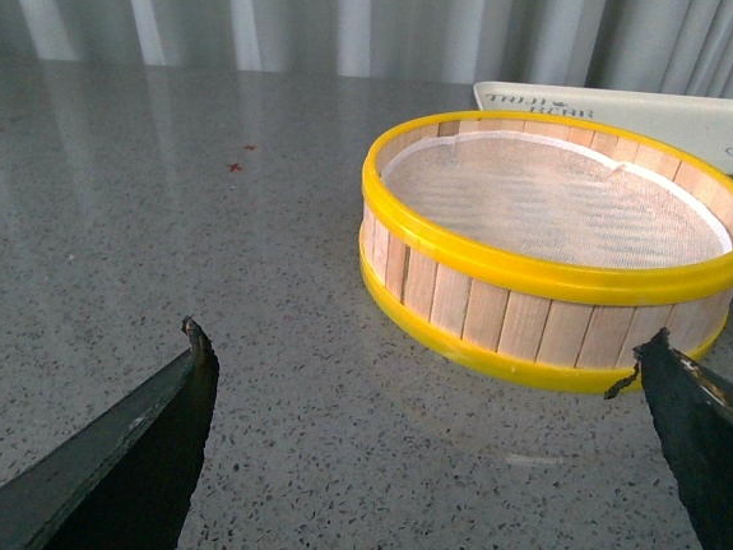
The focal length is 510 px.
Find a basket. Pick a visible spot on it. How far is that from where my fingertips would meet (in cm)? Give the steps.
Where the fingertips would meet: at (424, 359), depth ≈ 10.2 cm
Basket: at (534, 319), depth ≈ 22.1 cm
Forward = object depth − fingertip depth = 22.1 − 10.2 = 11.9 cm
Right of the fingertips ≈ 5.8 cm
Down from the fingertips ≈ 0.8 cm
Total distance = √(forward² + right² + down²) = √(11.9² + 5.8² + 0.8²) = 13.3 cm
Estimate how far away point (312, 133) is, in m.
0.528
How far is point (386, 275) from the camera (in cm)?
26.9
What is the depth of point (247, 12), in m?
0.669
